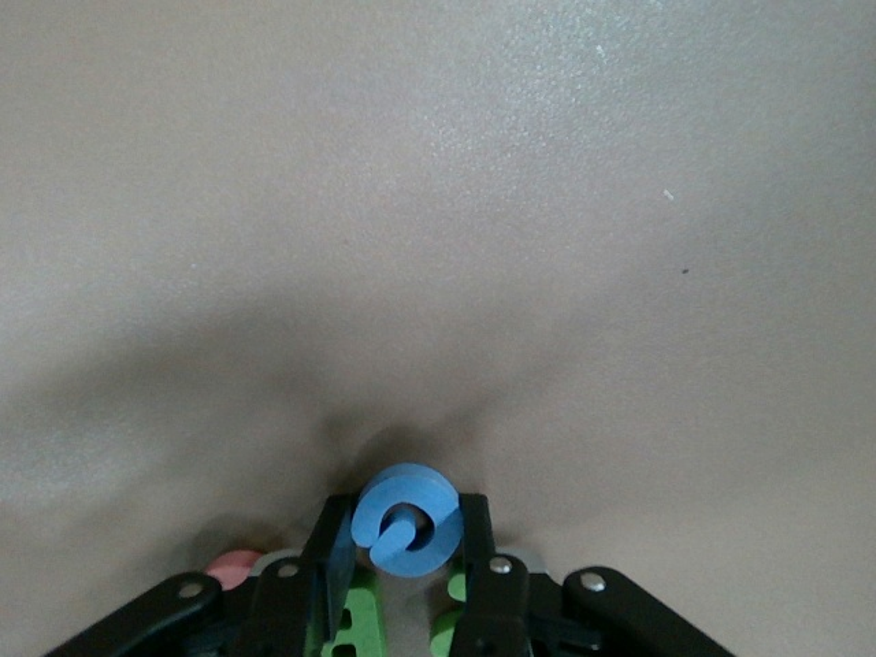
the round blue letter at pixel (408, 519) span across = 31 mm
dist the round blue letter at pixel (408, 519) to the pink letter at pixel (236, 563) = 54 mm
